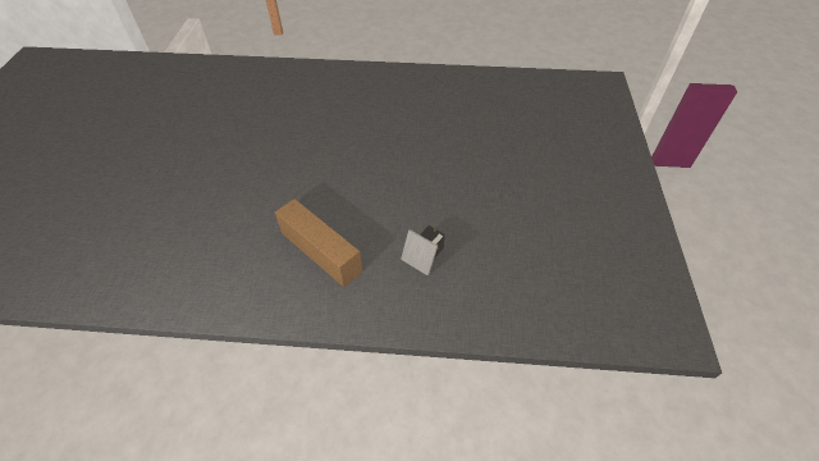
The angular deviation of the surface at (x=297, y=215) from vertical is 90 degrees.
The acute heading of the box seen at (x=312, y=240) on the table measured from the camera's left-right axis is 43 degrees.
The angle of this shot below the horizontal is 52 degrees.
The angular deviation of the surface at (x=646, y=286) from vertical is 90 degrees.
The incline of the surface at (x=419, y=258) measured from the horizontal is 68 degrees.
